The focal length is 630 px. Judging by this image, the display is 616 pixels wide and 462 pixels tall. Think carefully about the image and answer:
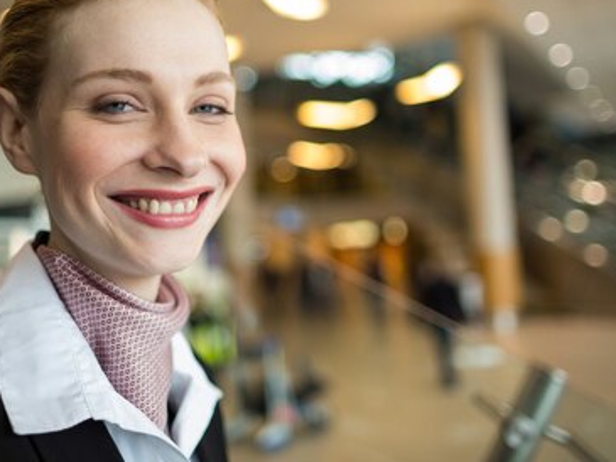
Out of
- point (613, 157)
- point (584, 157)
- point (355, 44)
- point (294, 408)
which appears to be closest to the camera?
point (355, 44)

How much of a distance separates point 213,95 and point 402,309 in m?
3.17

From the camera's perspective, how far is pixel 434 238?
42.6 feet

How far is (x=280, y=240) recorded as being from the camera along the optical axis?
5831mm

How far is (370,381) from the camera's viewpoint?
514 cm

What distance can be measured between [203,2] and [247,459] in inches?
150

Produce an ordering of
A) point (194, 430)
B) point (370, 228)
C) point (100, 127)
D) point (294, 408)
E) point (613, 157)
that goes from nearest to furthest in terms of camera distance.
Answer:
point (100, 127) < point (194, 430) < point (294, 408) < point (613, 157) < point (370, 228)

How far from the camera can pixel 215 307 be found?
545 cm

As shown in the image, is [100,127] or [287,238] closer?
[100,127]

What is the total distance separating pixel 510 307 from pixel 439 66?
16.1ft

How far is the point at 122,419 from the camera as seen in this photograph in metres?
0.89

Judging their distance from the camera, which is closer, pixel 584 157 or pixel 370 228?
pixel 584 157

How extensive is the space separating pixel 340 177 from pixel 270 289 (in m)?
12.8

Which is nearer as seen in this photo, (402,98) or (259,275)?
(259,275)

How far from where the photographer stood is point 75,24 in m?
0.87

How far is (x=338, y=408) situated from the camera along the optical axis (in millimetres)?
5158

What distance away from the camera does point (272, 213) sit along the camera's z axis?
15146 millimetres

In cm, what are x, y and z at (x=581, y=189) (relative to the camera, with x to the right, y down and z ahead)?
(431, -66, 1003)

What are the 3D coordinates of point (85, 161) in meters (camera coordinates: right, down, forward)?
(-0.31, -0.10, 0.87)

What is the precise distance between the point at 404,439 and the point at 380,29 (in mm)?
2507

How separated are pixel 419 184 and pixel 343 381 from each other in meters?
11.4

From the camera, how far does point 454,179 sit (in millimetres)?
15101

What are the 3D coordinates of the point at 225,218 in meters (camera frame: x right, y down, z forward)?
(-0.66, -0.10, 5.00)
